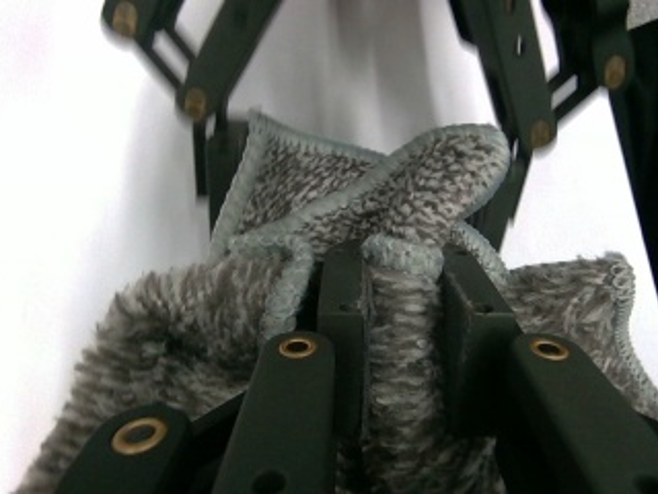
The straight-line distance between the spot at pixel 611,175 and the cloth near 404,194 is 13.0 centimeters.
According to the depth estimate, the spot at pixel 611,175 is 17.1 centimeters from the camera.
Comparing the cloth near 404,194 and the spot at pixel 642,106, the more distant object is the spot at pixel 642,106.
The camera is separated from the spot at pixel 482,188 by 8.5 centimeters.
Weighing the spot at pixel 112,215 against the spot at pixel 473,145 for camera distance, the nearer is the spot at pixel 473,145.
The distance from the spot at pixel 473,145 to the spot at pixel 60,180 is 14.2 centimeters.
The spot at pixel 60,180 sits 16.0 centimeters from the camera.
